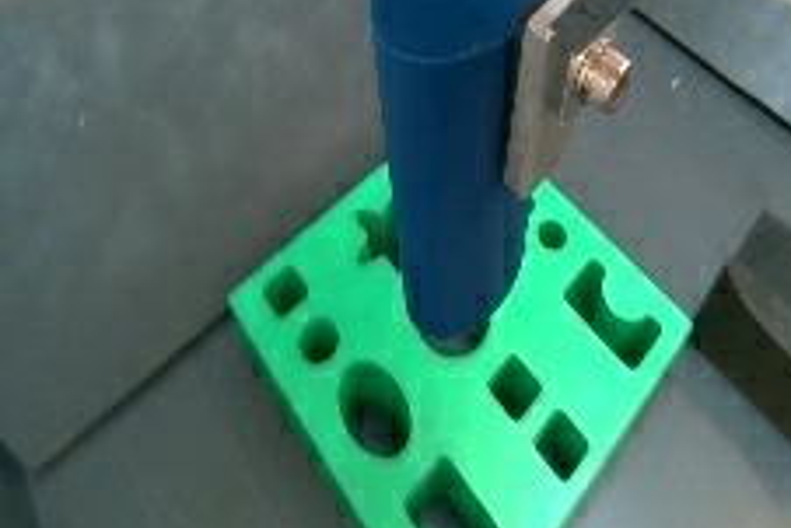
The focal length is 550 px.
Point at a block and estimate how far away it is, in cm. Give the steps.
Location: (456, 396)
Opposite edges: (341, 483), (615, 249)
Span in pixels = sqrt((615 - 341)^2 + (483 - 249)^2) = 360 px
Actual span: about 22.7 cm
Depth = focal length * actual span / span in pixels = 550 * 22.7 / 360 = 34.7 cm
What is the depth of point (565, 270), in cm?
39.4
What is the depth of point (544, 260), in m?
0.40
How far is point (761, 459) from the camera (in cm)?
38.1
